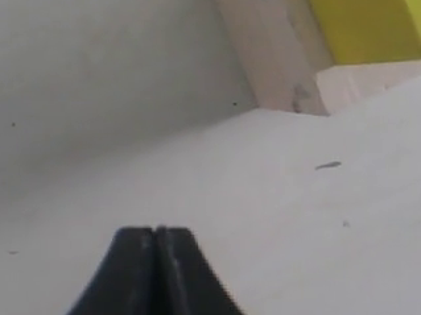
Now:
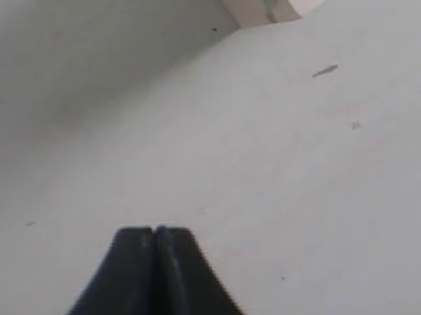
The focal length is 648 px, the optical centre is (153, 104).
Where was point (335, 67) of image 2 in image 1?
[338, 164]
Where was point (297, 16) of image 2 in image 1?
[325, 113]
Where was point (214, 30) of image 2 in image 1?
[234, 105]
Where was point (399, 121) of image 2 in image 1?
[387, 229]
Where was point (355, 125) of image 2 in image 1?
[346, 224]
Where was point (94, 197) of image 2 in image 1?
[85, 239]
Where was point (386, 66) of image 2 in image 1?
[385, 174]
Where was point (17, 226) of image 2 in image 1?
[4, 252]
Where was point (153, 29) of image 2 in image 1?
[178, 91]
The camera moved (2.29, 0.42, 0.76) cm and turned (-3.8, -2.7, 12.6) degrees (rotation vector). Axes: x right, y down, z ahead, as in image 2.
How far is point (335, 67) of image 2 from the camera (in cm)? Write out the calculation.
Same point in image 1: (338, 164)
Lens distortion: small
Corrected for the turn = (338, 164) rotated by (3.8, 2.7, -12.6) degrees = (375, 76)
Parallax in x = 375 - 335 = 40 px
Pixels from centre = 375 - 153 = 222 px
Depth = (focal length · move right - pixels from centre · move ahead) / parallax = (648 · 2.29 - 222 · 0.76) / 40 = (1483.92 - 168.72) / 40 = 1315.2 / 40 = 32.9 cm
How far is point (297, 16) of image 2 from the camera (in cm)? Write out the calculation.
Same point in image 1: (325, 113)
Lens distortion: small
Corrected for the turn = (325, 113) rotated by (3.8, 2.7, -12.6) degrees = (352, 28)
Parallax in x = 352 - 297 = 55 px
Pixels from centre = 352 - 153 = 199 px
Depth = (focal length · move right - pixels from centre · move ahead) / parallax = (648 · 2.29 - 199 · 0.76) / 55 = (1483.92 - 151.24) / 55 = 1332.68 / 55 = 24.2 cm
